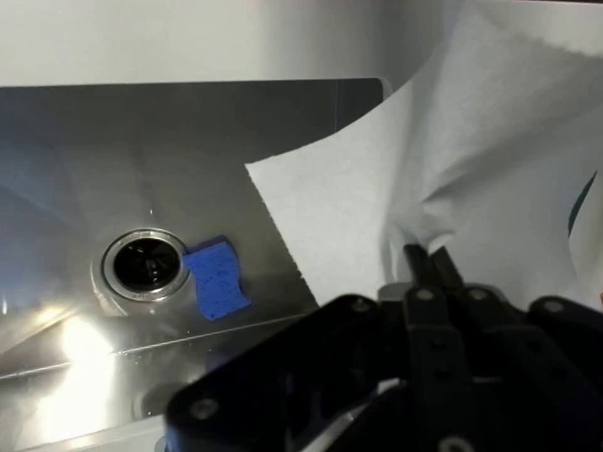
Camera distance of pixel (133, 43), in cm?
About 40.7 cm
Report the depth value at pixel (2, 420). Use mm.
About 689 mm
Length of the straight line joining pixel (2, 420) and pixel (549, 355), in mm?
About 801 mm
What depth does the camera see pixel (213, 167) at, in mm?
About 656 mm
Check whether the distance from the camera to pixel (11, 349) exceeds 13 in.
Yes
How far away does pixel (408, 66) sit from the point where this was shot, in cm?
About 49.5 cm
